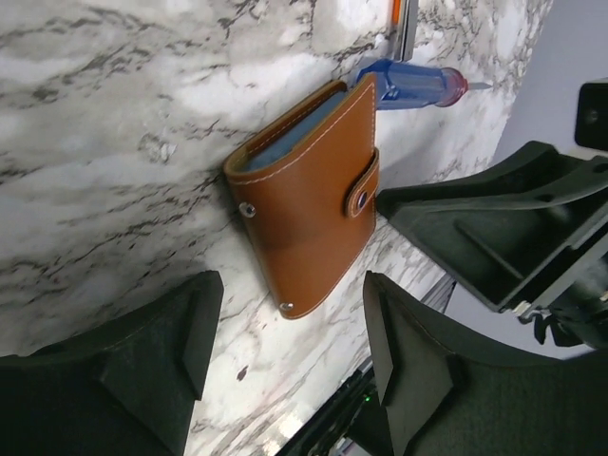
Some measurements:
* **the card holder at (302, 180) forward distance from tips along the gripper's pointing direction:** 0.9 in
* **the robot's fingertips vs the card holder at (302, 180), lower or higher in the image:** lower
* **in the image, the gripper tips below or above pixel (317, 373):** above
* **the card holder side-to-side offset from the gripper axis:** 0.2 in right
